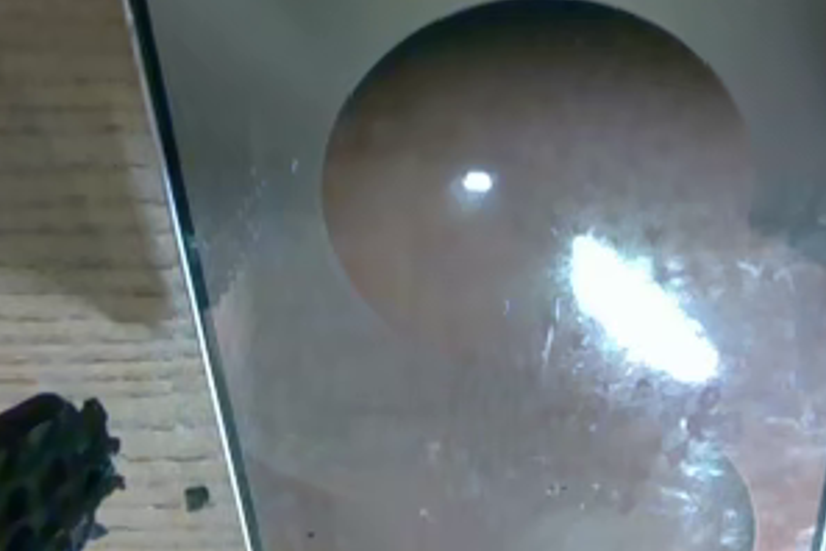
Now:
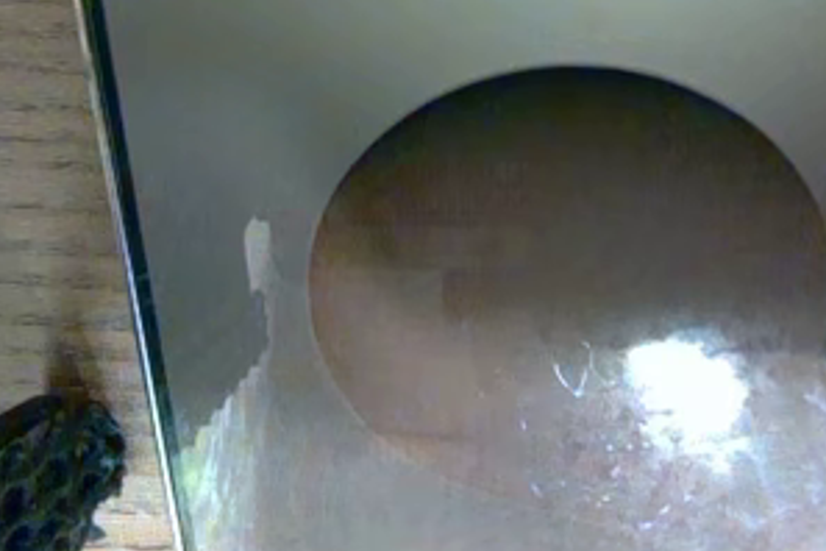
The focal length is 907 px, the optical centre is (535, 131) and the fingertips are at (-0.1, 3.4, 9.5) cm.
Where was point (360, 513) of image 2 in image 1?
[372, 392]
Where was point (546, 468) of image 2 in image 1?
[528, 342]
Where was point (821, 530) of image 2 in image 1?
[762, 379]
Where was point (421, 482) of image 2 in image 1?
[423, 362]
